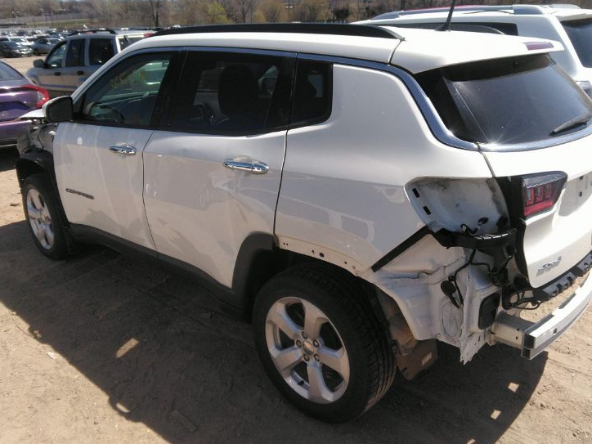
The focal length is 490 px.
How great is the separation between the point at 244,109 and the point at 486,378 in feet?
6.94

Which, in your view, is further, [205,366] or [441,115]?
[205,366]

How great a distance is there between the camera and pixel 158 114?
3.10m

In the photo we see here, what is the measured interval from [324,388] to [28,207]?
138 inches

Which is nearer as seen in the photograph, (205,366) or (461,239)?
(461,239)

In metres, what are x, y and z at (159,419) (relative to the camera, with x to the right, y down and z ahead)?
(-0.75, 1.08, 2.69)

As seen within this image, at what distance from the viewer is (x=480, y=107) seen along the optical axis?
82.7 inches

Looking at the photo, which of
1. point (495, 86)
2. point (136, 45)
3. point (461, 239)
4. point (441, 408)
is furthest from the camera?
point (136, 45)

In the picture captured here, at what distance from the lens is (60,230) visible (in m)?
4.28

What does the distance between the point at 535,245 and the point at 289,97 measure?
1342 millimetres

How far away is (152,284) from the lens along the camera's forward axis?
408 centimetres

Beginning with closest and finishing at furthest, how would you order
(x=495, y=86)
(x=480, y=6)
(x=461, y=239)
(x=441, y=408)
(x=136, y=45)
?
(x=461, y=239)
(x=495, y=86)
(x=441, y=408)
(x=136, y=45)
(x=480, y=6)

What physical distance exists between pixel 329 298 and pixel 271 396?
890 millimetres

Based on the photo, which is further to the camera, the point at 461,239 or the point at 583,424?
the point at 583,424

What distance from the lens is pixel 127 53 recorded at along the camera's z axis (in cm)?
335

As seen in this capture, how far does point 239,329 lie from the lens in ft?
11.3

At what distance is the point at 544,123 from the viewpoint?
2253 mm

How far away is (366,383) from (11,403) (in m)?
2.08

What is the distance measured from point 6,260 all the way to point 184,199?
2.73 meters

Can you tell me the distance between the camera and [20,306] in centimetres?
383

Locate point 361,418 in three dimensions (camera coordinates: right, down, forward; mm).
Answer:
(354, 1055, 2642)

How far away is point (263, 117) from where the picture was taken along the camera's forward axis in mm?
2572

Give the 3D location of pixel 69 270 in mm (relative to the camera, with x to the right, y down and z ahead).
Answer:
(-2036, 431, 4369)
